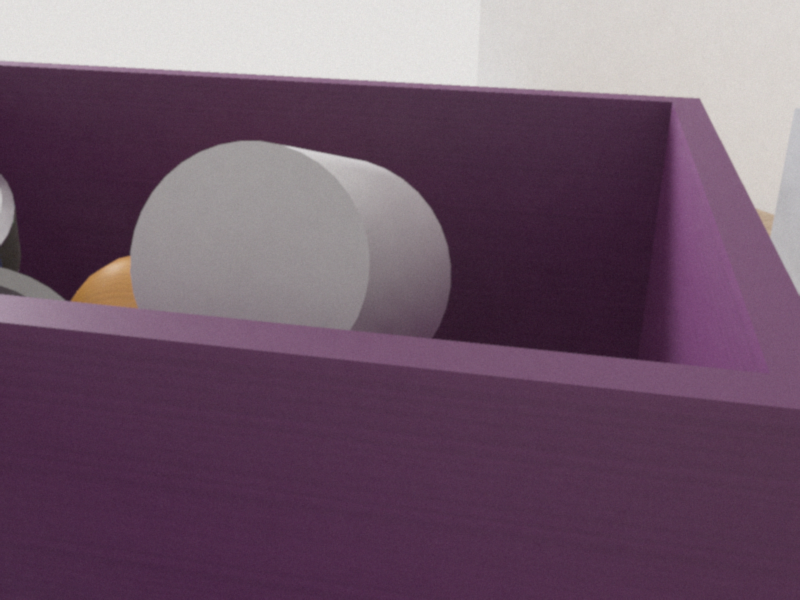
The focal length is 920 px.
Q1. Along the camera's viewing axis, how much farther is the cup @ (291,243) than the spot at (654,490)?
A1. 68 millimeters

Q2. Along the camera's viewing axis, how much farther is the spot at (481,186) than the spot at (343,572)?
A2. 222 millimeters

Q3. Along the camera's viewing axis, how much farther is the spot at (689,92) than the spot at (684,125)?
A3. 3753 millimeters

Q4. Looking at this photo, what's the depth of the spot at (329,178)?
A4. 222 millimeters

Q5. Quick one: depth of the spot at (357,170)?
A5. 262 millimeters

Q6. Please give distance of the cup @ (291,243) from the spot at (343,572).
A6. 83 millimeters

